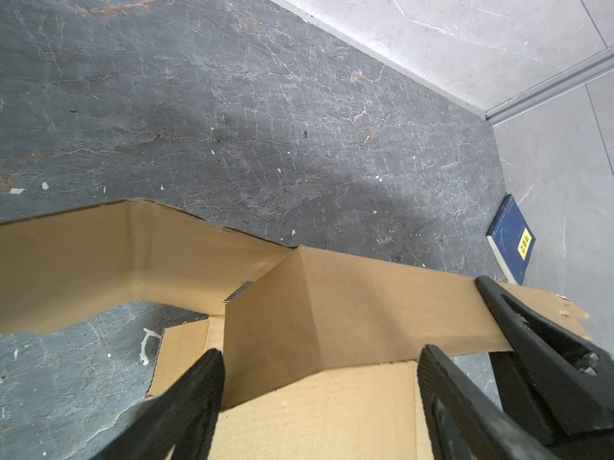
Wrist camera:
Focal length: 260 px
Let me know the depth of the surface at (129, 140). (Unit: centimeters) I'd say 22.9 centimeters.
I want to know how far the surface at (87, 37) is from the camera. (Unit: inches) Somewhere near 8.9 inches.
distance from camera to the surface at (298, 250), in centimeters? Its depth is about 10.7 centimeters.
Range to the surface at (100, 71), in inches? Maybe 8.9 inches.
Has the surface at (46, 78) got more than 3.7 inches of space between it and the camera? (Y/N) Y
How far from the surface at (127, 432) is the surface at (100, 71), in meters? Close to 0.269 meters.
